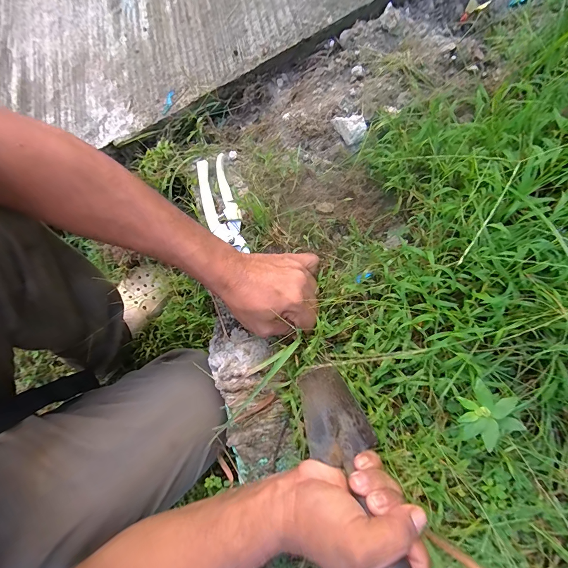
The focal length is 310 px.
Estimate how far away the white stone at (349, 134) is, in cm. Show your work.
Edge pixels: (333, 127), (367, 127)
True size ≈ 4.5 cm
Size in pixels = 367 - 333 = 34 px
Distance from the camera = focal length · true size / size in pixels = 310 · 4.5 / 34 = 41.0 cm
